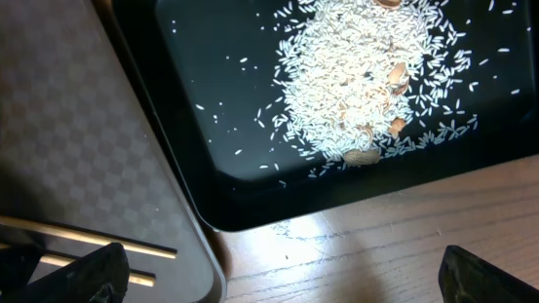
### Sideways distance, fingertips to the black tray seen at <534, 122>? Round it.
19 cm right.

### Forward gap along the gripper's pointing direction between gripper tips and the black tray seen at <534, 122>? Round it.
~16 cm.

